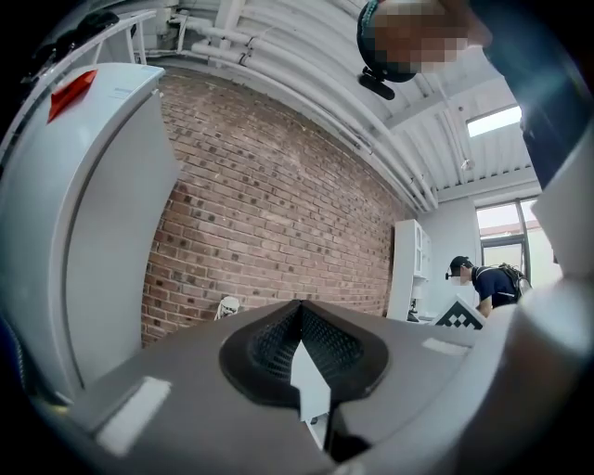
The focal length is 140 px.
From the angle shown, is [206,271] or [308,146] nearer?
[206,271]

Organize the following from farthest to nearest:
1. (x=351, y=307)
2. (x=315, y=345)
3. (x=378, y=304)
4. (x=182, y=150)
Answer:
(x=378, y=304)
(x=351, y=307)
(x=182, y=150)
(x=315, y=345)

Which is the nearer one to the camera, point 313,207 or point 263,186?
point 263,186

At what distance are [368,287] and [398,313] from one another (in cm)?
51.6

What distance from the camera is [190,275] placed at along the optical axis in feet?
1.944

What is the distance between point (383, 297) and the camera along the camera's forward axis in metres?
1.373

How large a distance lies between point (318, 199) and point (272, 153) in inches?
18.49

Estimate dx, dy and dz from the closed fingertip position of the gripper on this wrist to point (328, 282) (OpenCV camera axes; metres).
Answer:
(0.215, 0.297, 0.890)

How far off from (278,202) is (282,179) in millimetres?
169

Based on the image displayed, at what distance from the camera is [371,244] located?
1315 mm

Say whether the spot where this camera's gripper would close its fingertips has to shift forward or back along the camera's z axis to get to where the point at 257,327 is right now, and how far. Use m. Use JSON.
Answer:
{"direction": "back", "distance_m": 0.041}

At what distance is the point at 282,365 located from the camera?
3.01 inches

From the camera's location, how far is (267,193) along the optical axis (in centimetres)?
83.7

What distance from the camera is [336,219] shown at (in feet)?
3.602

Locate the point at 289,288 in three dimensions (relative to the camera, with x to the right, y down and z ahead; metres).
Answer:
(-0.056, 0.337, 0.847)

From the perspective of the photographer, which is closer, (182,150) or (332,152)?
(182,150)

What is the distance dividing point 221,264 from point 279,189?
0.571 metres

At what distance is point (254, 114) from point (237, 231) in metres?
0.887

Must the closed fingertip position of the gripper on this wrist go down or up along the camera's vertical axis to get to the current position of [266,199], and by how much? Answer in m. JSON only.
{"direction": "up", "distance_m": 0.270}

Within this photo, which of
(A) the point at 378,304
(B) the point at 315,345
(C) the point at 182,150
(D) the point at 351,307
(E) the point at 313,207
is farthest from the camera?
(A) the point at 378,304

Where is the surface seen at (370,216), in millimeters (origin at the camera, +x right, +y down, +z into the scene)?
(751, -194, 1351)

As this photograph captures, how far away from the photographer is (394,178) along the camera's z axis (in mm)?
1556

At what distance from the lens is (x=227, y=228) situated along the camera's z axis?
707 millimetres

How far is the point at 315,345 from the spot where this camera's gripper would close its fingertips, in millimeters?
36

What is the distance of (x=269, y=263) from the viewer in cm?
80.4

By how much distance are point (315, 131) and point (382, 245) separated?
136.1 cm

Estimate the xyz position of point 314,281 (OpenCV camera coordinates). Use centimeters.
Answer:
(11.1, 32.1, 94.0)
